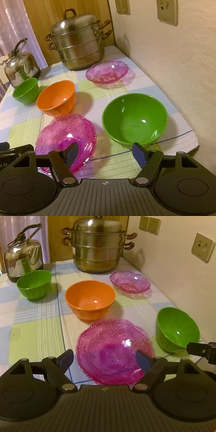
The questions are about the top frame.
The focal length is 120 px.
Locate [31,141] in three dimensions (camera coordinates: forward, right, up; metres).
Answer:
(0.367, -0.268, -0.115)

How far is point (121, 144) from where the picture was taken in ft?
0.804

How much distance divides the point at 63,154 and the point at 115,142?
0.785ft

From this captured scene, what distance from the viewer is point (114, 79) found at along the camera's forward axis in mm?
520

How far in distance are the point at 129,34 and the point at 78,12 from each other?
37.4cm

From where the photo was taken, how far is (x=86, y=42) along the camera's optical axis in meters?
0.521

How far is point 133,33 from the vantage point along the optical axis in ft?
1.609

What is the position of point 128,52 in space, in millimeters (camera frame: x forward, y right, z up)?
(646, 116, 311)

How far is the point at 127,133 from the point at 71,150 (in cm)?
23.3

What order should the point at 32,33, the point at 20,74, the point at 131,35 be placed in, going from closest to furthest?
the point at 131,35, the point at 20,74, the point at 32,33

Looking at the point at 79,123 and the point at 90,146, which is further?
the point at 79,123

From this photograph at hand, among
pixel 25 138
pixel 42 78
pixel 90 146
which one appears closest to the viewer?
pixel 90 146

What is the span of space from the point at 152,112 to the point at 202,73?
0.166 meters

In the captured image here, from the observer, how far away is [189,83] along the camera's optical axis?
273mm

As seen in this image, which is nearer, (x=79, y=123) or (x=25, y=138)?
(x=79, y=123)

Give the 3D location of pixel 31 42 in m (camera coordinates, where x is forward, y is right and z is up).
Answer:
(1.262, -1.007, 0.901)

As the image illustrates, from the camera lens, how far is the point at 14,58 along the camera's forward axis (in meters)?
0.539

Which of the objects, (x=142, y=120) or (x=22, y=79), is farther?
(x=22, y=79)

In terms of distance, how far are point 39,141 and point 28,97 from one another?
0.905 feet

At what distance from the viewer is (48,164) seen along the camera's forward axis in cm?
7.9

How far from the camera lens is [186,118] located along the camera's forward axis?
322mm

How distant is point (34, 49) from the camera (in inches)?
52.24

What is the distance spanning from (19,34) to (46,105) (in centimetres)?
151.4
